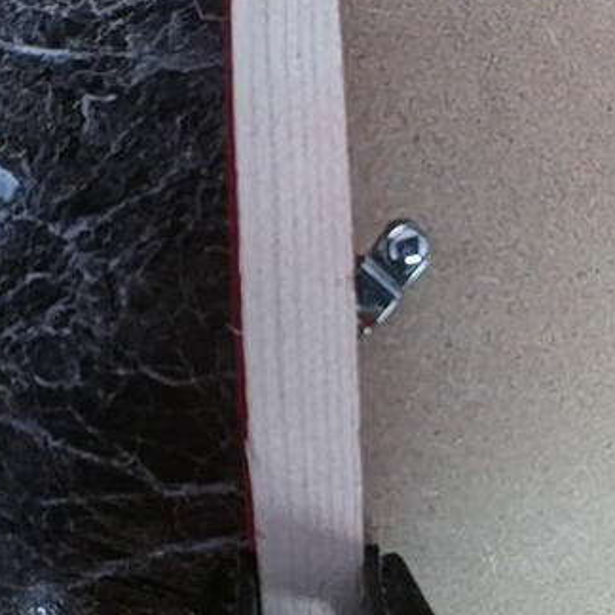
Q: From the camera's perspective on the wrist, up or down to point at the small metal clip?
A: Up.
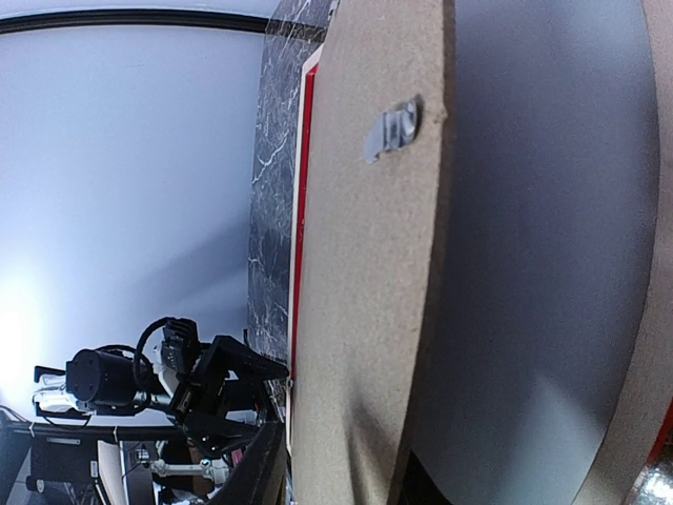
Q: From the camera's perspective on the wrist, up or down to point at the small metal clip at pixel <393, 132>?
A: Up.
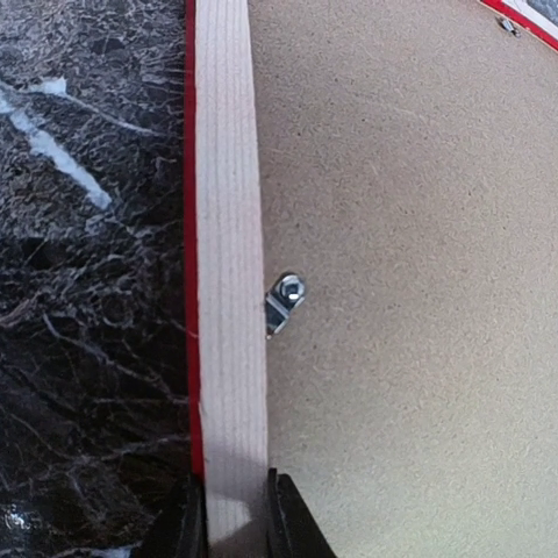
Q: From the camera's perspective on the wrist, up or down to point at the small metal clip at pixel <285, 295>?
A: Up.
